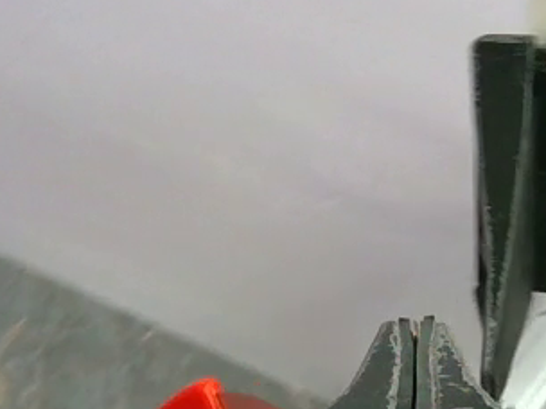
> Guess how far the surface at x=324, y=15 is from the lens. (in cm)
77.1 cm
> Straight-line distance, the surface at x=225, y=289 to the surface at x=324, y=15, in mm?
321 mm
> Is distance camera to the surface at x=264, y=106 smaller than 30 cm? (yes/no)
no
